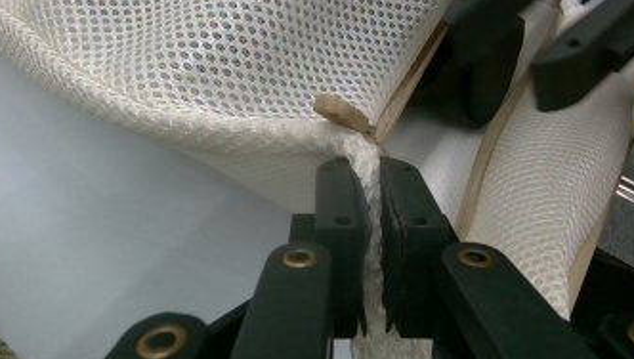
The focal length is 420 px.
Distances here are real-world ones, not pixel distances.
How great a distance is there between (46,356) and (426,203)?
15.3 centimetres

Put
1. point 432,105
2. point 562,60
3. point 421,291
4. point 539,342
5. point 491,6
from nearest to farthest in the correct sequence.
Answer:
point 539,342 → point 421,291 → point 562,60 → point 491,6 → point 432,105

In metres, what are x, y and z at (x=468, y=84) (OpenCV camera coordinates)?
(0.082, -0.051, 0.221)

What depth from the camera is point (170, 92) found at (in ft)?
0.395

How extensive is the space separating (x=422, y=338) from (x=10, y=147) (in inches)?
8.64

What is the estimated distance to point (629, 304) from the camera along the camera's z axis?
31.7 centimetres

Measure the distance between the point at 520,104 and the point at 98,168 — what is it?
235mm

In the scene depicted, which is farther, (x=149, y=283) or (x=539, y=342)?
(x=149, y=283)

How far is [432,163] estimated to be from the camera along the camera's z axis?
0.737 ft

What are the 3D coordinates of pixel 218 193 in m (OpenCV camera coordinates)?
(-0.048, 0.007, 0.203)

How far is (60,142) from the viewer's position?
0.699 feet

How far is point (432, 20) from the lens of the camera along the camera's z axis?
17.6 centimetres

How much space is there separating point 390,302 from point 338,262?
0.016 m

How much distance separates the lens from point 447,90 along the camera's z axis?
232 millimetres

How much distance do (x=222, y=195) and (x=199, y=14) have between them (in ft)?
0.297

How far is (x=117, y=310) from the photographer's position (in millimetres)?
166

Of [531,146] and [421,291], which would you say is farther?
[531,146]

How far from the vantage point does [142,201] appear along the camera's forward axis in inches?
7.75

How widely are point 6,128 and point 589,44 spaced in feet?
0.849

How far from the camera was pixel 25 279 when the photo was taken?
170mm

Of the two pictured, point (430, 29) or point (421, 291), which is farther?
point (430, 29)

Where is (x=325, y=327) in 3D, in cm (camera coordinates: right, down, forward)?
(0.1, 2.0, 5.7)

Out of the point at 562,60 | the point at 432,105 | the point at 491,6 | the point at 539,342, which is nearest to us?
the point at 539,342
